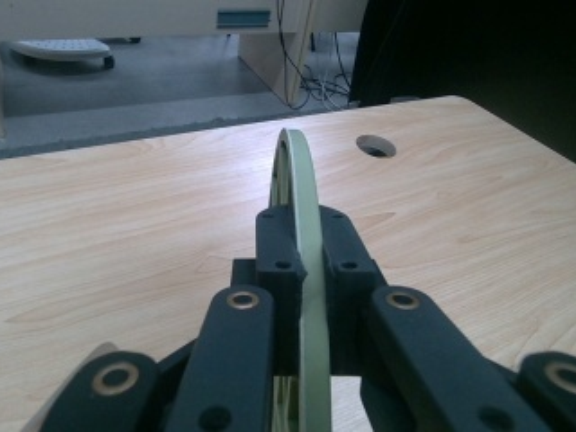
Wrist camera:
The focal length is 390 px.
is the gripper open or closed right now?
closed on a thin green object
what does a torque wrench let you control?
it lets you control how tightly a bolt or nut gets turned.
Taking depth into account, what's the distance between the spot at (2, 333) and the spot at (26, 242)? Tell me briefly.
Somewhere around 78 millimeters.
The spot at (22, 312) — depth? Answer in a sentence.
The spot at (22, 312) sits about 242 millimeters away.
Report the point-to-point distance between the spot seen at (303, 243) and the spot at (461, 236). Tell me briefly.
Best guess: 333 millimeters.
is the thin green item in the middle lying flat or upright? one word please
upright
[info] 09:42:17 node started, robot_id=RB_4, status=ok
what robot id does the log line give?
the robot id is RB_4.
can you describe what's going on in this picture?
a dark gripper is out over a light wood-grain desk with a round hole in its top. beyond the desk there's a grey floor with some loose cables and part of what looks like a chair base.
